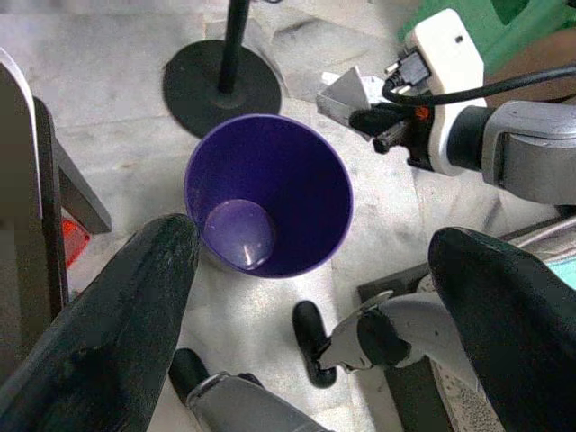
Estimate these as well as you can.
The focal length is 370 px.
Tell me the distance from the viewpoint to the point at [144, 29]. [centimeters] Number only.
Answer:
86.2
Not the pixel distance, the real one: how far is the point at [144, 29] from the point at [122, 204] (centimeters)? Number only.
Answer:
43.4
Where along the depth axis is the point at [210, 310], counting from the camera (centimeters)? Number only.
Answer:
75.0
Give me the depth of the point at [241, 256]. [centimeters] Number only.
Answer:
78.4
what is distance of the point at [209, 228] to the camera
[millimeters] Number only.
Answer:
782
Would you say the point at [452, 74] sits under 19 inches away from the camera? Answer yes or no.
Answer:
yes
